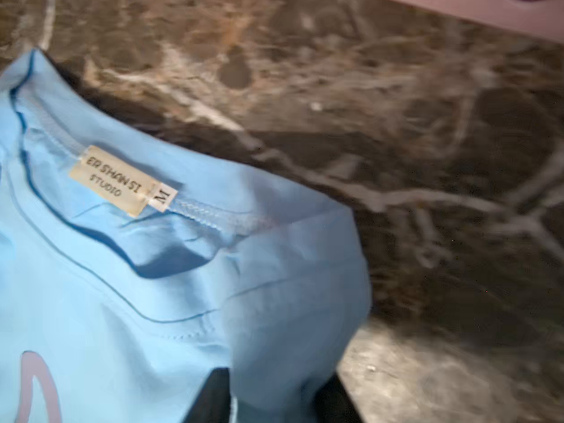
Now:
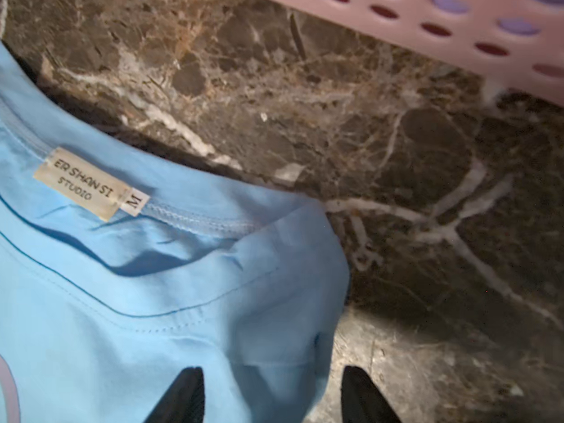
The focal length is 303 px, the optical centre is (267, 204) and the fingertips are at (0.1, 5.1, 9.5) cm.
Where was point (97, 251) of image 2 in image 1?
[126, 250]
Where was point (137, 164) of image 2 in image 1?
[165, 158]
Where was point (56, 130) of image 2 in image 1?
[89, 129]
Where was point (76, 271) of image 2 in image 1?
[109, 271]
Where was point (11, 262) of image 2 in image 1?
[50, 262]
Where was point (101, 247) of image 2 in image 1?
[129, 244]
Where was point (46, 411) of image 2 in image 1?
[84, 414]
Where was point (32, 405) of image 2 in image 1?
[71, 408]
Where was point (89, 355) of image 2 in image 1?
[120, 359]
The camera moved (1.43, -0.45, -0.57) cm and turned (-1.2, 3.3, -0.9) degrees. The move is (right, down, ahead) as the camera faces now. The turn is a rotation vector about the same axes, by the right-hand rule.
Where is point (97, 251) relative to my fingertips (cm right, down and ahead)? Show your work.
Same point in image 1: (126, 250)
Lens distortion: small
With the camera's turn undone = (126, 250) rotated by (1.2, -3.3, 0.9) degrees = (104, 242)
Disparity in y = 242 - 251 = -9 px, too small to triangulate
Estimated depth ≈ 13.4 cm
Right of the camera ≈ -7.6 cm
Down from the camera ≈ 1.9 cm
Offset = (right, down, depth) - fingertips = (-7.6, 1.9, 13.4) - (0.1, 5.1, 9.5) = (-7.7, -3.2, 3.9) cm
Between the fingers? no
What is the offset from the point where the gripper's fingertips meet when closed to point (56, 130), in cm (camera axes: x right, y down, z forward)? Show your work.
Same point in image 1: (89, 129)
Lens distortion: small
With the camera's turn undone = (89, 129) rotated by (1.2, -3.3, 0.9) degrees = (65, 116)
Disparity in y = 116 - 130 = -14 px
Pixels from centre = 116 - 204 = -88 px
Depth = (focal length × move down - pixels from centre × move ahead) / disparity = (303 × (-0.45) - (-88) × (-0.57)) / (-14) = (-136.35 - 50.16) / (-14) = -186.51 / (-14) = 13.3 cm
Right of the camera ≈ -9.3 cm
Down from the camera ≈ -3.1 cm
Offset = (right, down, depth) - fingertips = (-9.3, -3.1, 13.3) - (0.1, 5.1, 9.5) = (-9.4, -8.2, 3.8) cm
Between the fingers? no
